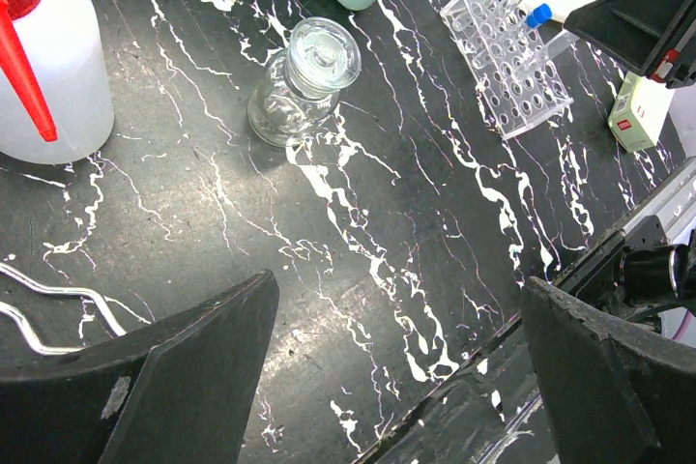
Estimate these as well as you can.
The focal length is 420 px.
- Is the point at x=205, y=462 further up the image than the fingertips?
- no
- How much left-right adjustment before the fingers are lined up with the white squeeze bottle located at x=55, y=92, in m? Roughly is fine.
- left by 0.13 m
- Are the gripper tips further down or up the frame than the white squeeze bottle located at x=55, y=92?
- down
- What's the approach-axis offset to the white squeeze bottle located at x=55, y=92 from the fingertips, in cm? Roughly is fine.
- about 6 cm
